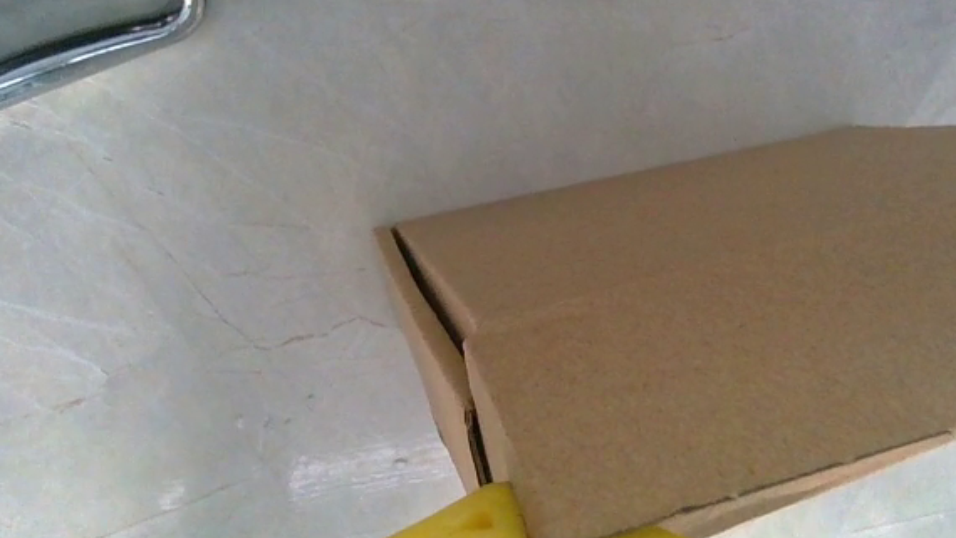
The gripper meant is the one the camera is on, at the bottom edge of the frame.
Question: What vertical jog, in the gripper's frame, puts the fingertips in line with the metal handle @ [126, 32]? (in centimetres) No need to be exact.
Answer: Shift 5 cm up.

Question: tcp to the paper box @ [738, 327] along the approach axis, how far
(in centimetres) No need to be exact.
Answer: That'd be 2 cm.

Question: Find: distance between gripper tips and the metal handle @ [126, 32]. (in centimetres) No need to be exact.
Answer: That's about 18 cm.

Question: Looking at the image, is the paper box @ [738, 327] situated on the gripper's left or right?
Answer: right

